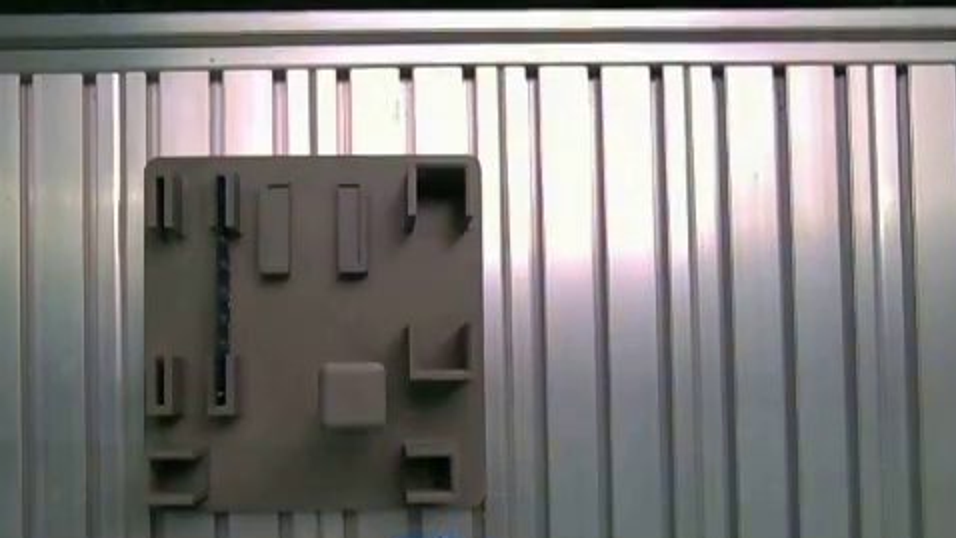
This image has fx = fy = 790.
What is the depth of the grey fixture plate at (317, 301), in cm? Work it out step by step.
Physical size ~ 21.3 cm
Edges: (312, 159), (316, 509)
Size in the image = sqrt((316 - 312)**2 + (509 - 159)**2) = 350 px
Distance = focal length * physical size / size in the image = 790 * 21.3 / 350 = 48.1 cm
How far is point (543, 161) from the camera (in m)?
0.496
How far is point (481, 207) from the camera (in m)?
0.487
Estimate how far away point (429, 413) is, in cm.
48.4
